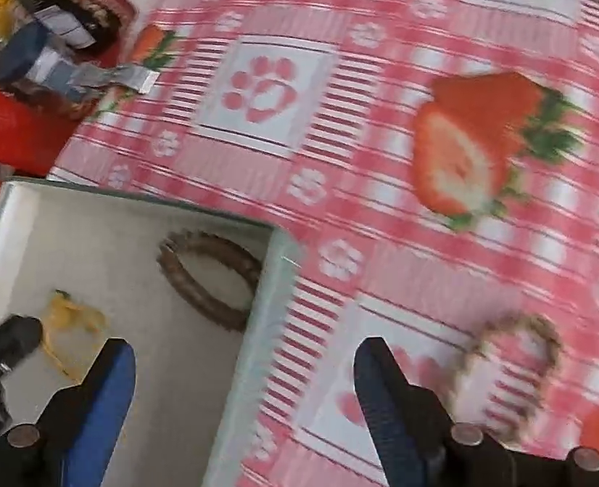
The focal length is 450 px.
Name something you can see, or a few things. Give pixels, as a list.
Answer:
- beaded bracelet (509,364)
- yellow tie (70,324)
- brown tie (212,273)

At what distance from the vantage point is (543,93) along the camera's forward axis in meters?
0.190

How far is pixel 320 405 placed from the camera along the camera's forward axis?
19.3 cm

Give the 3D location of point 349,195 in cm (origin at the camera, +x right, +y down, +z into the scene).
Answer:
(2.4, -2.3, 21.3)

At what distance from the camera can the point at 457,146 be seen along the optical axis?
0.200 meters

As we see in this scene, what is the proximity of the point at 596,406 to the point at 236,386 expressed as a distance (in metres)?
0.156

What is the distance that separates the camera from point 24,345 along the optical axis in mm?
192

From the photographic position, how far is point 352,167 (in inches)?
8.49

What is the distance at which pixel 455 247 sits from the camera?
190 millimetres

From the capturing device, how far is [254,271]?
201mm

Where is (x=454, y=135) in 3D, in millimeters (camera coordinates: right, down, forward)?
(75, -51, 202)

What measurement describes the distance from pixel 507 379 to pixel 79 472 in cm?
16.5

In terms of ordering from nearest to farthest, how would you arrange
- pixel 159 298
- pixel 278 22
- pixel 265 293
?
1. pixel 265 293
2. pixel 159 298
3. pixel 278 22

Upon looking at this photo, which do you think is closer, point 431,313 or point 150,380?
point 431,313

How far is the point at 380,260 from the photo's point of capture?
0.201 m

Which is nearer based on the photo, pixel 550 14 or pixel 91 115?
pixel 550 14

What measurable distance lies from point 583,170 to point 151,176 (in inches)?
9.33

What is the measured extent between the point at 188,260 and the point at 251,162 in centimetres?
6.2
